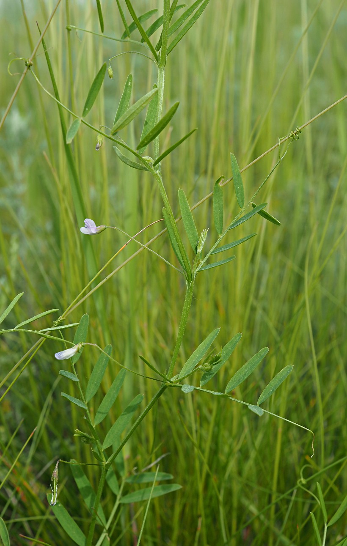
Determine the length of the narrow green leaflet @ 150,118.

1.8 cm

How far apart are the narrow green leaflet @ 150,118 and the green plant stem @ 181,326 in real space, point to point?

5.5 cm

How far away from the viewer does the green plant stem @ 181,326 sit?

19.8 cm

